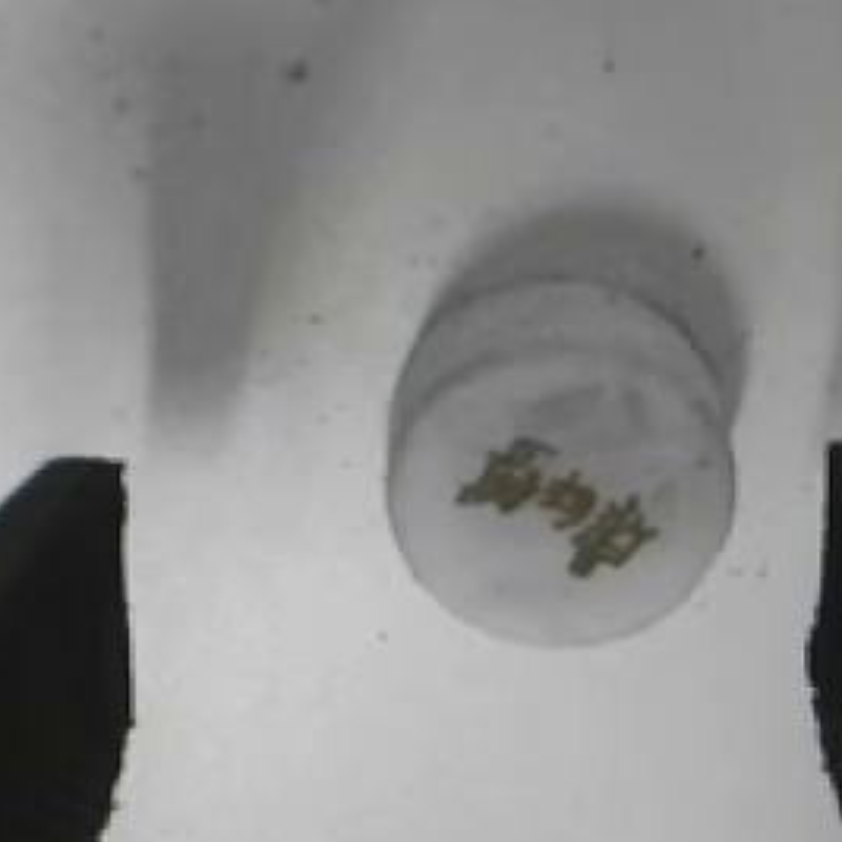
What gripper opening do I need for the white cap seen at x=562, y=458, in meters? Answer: 0.028m
